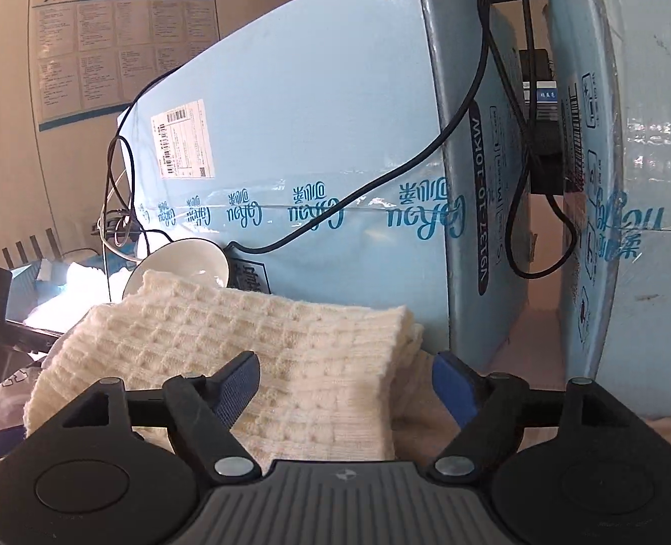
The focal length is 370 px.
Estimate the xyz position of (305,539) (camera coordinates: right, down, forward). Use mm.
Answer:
(-4, 36, 41)

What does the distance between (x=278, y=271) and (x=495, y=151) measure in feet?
0.61

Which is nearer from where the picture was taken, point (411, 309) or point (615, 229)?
point (615, 229)

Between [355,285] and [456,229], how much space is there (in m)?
0.08

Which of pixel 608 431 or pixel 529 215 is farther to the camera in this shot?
pixel 529 215

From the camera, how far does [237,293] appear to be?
25.1cm

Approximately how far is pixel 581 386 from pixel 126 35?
223.3 centimetres

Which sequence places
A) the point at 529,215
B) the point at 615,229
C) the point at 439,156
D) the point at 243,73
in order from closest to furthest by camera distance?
the point at 615,229, the point at 439,156, the point at 243,73, the point at 529,215

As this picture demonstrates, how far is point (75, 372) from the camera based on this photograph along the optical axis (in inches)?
7.61

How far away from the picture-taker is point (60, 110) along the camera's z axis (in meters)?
1.30

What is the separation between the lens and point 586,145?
15.6 cm

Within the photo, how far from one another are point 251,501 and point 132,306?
0.771ft

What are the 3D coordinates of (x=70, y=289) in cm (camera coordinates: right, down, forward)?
(-40.1, 2.7, 46.3)

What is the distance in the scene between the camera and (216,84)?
0.870ft

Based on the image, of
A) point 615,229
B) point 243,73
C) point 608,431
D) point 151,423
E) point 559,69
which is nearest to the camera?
point 608,431

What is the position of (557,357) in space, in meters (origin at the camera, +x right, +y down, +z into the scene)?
(0.179, 0.069, 0.259)

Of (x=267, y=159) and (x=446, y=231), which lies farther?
(x=267, y=159)

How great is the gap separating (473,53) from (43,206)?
6.077 feet

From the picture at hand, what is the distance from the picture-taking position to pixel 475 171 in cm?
19.1

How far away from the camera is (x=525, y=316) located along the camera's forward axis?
320 millimetres

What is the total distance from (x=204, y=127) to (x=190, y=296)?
15.3 centimetres

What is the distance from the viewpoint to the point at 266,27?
0.21 meters

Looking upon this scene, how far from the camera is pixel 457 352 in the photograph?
213 millimetres
